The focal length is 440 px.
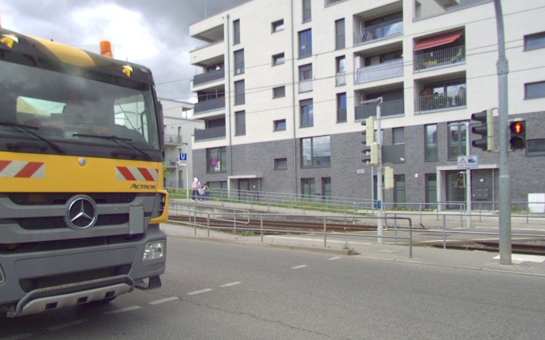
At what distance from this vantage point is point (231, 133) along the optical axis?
4242 cm

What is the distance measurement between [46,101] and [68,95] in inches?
13.2

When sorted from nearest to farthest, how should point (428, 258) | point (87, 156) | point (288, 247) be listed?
1. point (87, 156)
2. point (428, 258)
3. point (288, 247)

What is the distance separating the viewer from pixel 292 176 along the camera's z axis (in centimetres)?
3823

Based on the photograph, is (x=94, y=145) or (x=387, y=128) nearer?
(x=94, y=145)

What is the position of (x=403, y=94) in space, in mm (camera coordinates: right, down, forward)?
(9925, -5586, 34948)

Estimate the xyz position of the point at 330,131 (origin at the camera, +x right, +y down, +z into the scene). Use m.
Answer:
(4.56, -3.00, 36.08)

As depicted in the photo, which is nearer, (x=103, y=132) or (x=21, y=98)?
(x=103, y=132)

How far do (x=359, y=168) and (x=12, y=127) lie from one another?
101ft

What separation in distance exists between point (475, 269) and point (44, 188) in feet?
25.1

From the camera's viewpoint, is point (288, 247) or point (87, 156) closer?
point (87, 156)

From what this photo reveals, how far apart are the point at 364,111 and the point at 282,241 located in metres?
23.0

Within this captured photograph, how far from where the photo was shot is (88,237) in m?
4.47

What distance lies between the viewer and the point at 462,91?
104 ft

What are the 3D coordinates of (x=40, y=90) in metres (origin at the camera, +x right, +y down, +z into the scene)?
(-3.20, -1.08, 5.77)

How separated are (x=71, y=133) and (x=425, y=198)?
99.0ft

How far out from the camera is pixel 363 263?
9255 mm

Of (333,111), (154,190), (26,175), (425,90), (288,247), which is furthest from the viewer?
(333,111)

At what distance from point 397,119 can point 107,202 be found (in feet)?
100

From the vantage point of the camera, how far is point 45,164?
3.98m

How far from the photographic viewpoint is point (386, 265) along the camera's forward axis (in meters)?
9.08

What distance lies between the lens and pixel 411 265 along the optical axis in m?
8.99

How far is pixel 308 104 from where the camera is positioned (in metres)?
37.7
